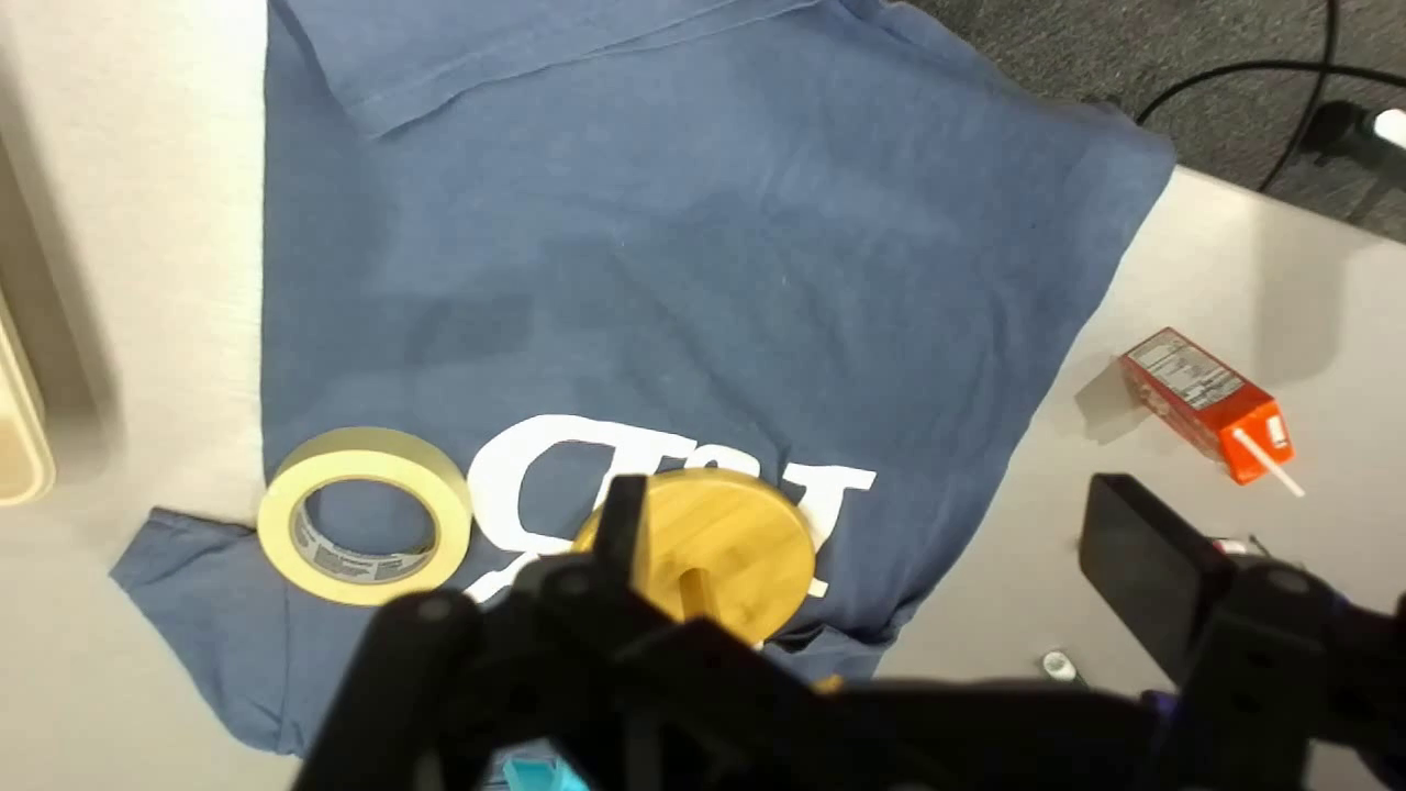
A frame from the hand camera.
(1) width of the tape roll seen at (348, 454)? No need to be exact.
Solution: About 11 centimetres
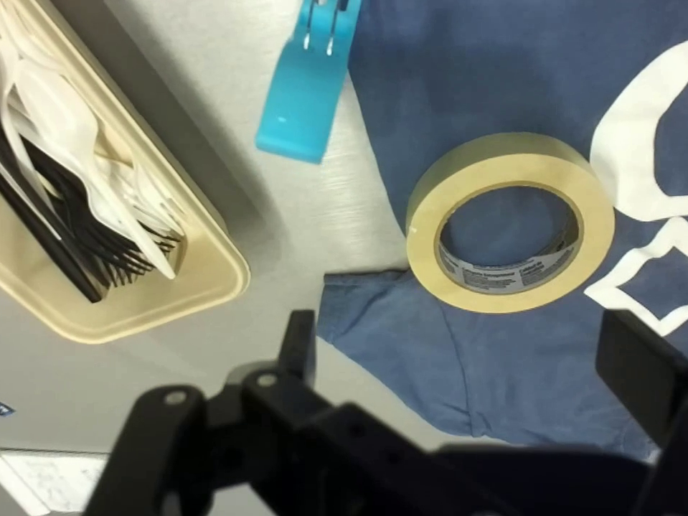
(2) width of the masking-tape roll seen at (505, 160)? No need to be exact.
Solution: About 11 centimetres
